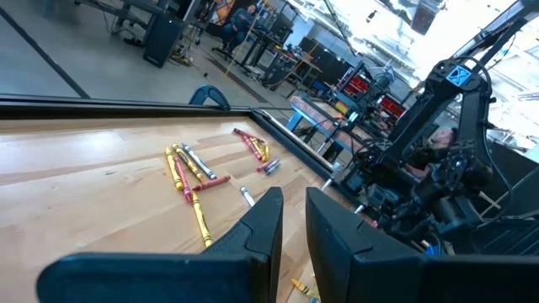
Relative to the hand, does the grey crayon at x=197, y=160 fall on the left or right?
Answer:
Compared with the jaws, the grey crayon at x=197, y=160 is off to the left.
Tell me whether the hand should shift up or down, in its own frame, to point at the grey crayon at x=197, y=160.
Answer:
For pointing at the grey crayon at x=197, y=160, the required vertical shift in the gripper's frame is down.
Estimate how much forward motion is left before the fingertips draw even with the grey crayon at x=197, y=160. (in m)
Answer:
The approach depth from the fingertips to the grey crayon at x=197, y=160 is about 0.320m.
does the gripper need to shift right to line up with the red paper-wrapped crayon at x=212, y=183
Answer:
Nope.
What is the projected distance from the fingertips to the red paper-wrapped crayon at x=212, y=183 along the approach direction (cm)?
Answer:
The red paper-wrapped crayon at x=212, y=183 lies ahead of the gripper tips, along the gripper axis, by 28.7cm.
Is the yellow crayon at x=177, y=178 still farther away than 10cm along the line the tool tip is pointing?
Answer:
Yep.
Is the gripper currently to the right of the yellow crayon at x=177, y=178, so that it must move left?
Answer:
Yep.
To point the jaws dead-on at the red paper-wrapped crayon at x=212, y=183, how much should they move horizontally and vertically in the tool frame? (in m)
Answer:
The sideways and vertical offset from the gripper's axis to the red paper-wrapped crayon at x=212, y=183 is 0.103m left and 0.134m down.
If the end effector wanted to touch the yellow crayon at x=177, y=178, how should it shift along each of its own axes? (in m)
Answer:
In the end effector's own frame, reaching the yellow crayon at x=177, y=178 takes a move of 0.145m left, 0.109m down and 0.255m forward.
